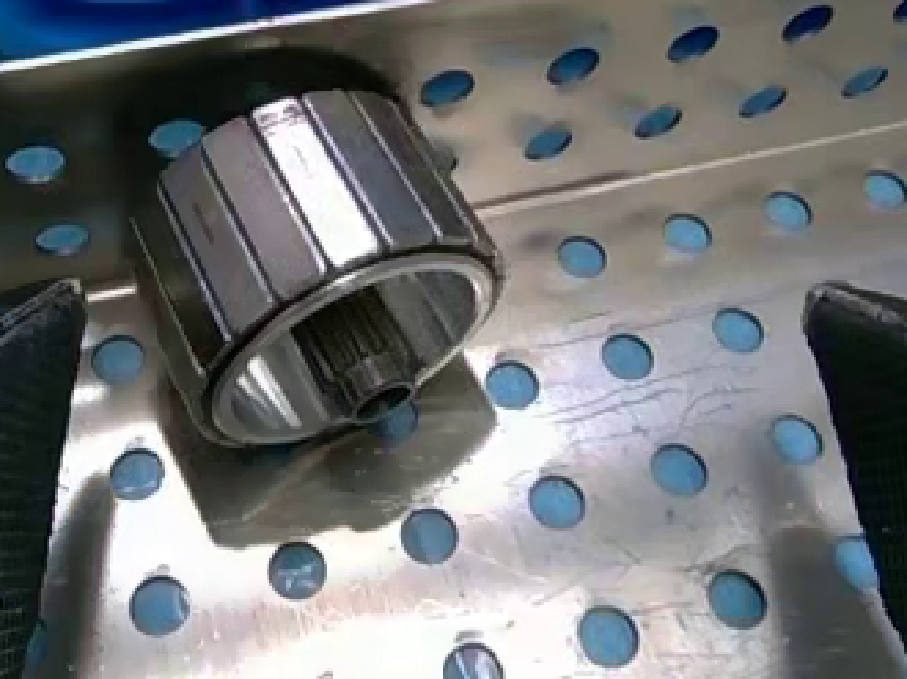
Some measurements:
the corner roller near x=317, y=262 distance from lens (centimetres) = 9.7
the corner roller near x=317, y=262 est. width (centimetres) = 3.2
